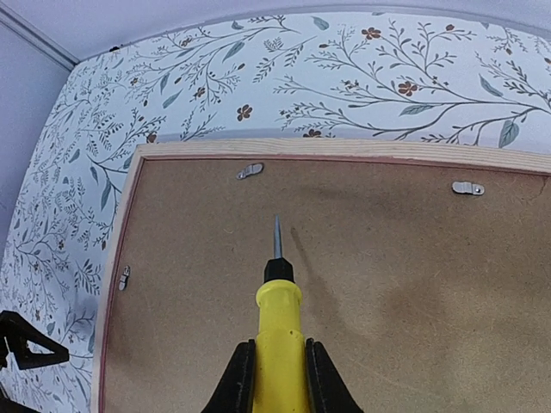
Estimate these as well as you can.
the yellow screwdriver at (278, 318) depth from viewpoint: 10 cm
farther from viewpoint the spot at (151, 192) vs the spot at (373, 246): the spot at (151, 192)
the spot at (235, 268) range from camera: 21 cm
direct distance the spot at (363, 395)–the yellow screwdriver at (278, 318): 11 cm
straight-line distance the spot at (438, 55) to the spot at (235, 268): 25 cm
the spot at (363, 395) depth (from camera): 15 cm
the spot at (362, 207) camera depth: 19 cm
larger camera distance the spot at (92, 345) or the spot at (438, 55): the spot at (92, 345)
